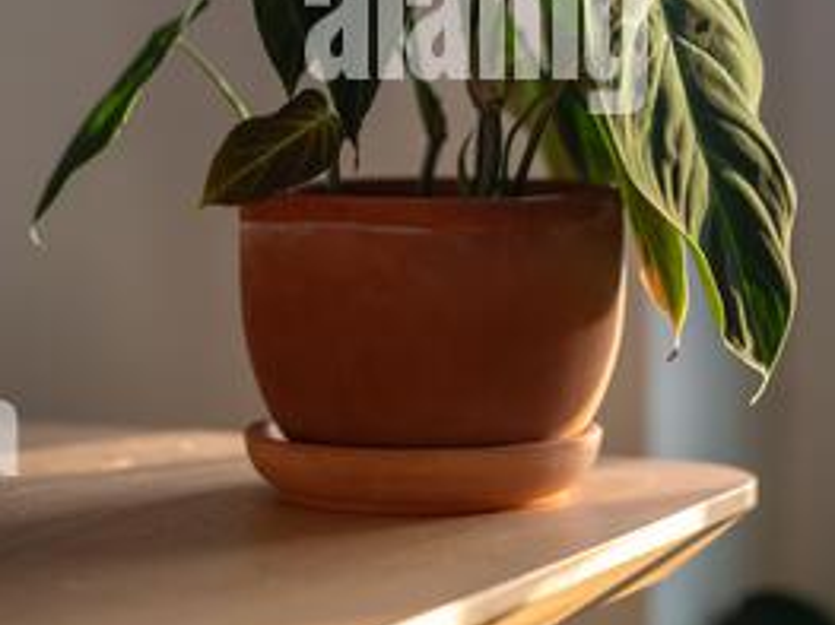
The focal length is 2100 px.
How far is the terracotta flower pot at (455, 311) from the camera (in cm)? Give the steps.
Edge pixels: (240, 311), (624, 311)
Physical size: about 18.8 cm
Size in the image = 624 - 240 = 384 px
Distance from the camera = focal length * physical size / size in the image = 2100 * 18.8 / 384 = 102.8 cm
